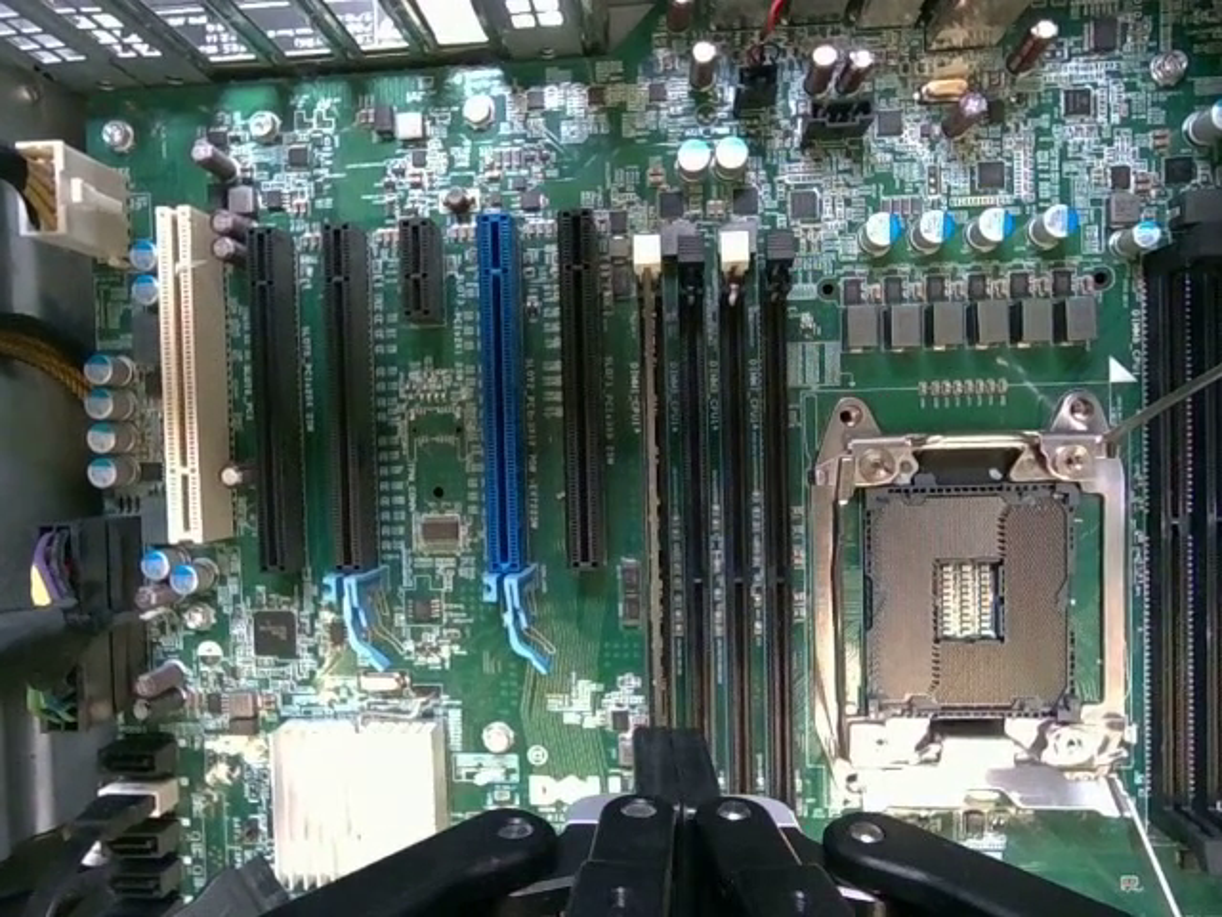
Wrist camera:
> will need to grip the CPU socket, how wide is it
Use centimeters. Leave out the unit.
7.8
> Find the distance between the motherboard and the camera. Use centimeters. Leave out the unit.
20.1
